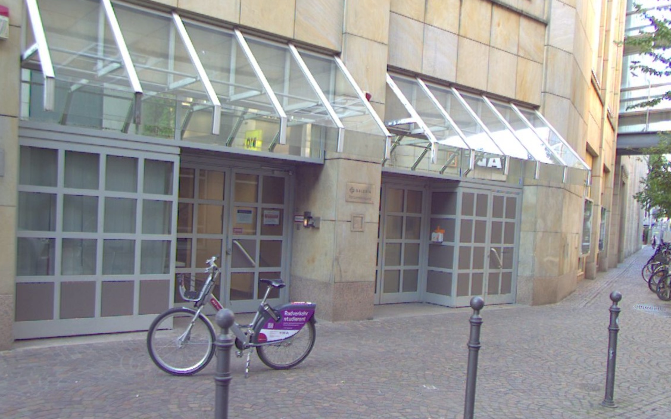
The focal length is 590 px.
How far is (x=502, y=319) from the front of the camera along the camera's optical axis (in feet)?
31.7

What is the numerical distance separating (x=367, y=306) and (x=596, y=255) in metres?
18.2

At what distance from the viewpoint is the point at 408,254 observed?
11810mm

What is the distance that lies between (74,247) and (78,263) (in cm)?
20

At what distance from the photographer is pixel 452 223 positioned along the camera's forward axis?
440 inches

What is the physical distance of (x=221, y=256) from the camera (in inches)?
347

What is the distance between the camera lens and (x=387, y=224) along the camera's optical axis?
12321 mm

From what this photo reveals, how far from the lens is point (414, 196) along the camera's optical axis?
11814 mm

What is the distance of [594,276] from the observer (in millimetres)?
18952

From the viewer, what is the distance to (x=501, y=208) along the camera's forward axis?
12073mm

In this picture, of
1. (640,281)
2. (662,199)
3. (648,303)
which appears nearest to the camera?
(648,303)

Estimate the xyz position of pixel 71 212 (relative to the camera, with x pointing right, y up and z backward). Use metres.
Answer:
(-3.14, -0.04, -6.78)

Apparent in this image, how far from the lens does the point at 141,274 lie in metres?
7.21

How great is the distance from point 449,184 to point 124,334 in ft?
21.9

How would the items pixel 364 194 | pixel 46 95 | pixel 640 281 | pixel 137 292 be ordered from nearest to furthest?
pixel 46 95 → pixel 137 292 → pixel 364 194 → pixel 640 281

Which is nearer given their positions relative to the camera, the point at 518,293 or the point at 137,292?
the point at 137,292

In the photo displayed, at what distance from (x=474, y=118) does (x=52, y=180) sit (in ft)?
24.9

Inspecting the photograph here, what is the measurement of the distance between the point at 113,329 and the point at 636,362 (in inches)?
254

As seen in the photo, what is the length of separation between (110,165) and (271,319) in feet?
9.71

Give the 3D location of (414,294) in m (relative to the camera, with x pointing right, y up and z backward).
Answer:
(1.55, -1.61, -11.63)

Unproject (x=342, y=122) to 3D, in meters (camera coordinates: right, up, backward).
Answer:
(0.08, 1.23, -8.84)

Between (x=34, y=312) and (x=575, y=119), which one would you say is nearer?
(x=34, y=312)

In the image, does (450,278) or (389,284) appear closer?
(450,278)
